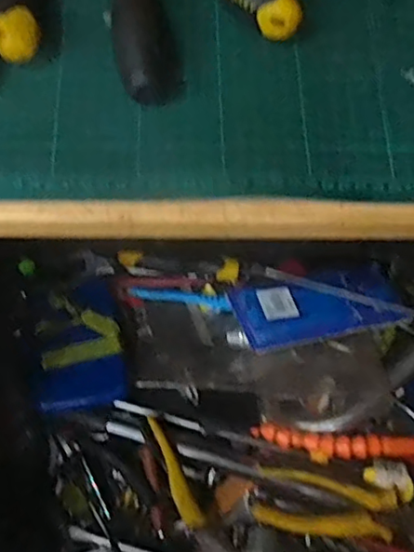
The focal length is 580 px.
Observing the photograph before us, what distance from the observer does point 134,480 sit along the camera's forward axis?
1.729ft

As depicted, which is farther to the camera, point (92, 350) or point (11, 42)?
point (92, 350)

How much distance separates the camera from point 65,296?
21.95 inches

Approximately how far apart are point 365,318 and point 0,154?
39.5 centimetres

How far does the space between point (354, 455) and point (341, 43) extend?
1.082 feet

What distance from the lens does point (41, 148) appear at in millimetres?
332

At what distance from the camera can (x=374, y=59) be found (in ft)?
1.201

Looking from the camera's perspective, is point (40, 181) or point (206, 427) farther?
point (206, 427)

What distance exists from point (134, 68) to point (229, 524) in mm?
409

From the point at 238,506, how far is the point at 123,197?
0.337 metres

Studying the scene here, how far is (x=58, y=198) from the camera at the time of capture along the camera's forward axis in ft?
1.068

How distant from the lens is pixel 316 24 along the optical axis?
14.39 inches

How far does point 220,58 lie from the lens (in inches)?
13.96

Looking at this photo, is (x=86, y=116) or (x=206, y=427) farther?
(x=206, y=427)

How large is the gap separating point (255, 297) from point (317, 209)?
0.756 ft

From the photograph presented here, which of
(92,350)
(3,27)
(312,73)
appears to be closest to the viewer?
(3,27)

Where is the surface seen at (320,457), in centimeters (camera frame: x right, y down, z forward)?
(9.3, 14.8, 51.2)

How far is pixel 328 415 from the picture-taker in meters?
0.549

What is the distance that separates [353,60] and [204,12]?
10.0 centimetres

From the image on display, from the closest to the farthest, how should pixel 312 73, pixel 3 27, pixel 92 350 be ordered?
pixel 3 27, pixel 312 73, pixel 92 350

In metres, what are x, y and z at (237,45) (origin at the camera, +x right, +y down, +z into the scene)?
(0.020, -0.145, 0.357)

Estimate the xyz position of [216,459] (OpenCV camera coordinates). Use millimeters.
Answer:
(7, 155, 523)

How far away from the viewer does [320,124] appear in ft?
1.141
